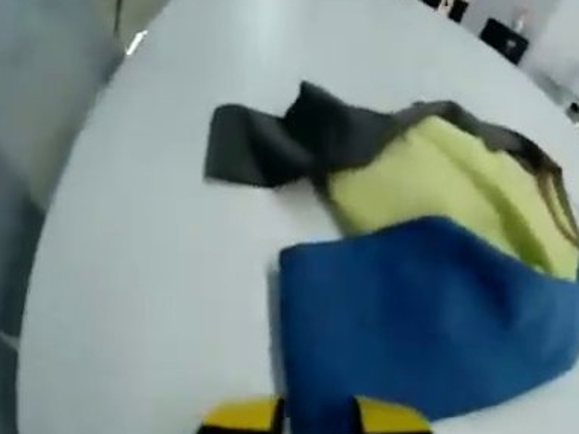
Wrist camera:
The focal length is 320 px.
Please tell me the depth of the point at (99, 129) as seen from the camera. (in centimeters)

about 20.7cm

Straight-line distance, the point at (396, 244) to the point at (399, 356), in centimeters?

about 5.8cm

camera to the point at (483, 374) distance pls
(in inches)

about 4.9in

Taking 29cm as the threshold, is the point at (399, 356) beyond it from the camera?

no

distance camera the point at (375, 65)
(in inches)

about 15.3in

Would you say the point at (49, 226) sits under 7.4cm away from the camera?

no

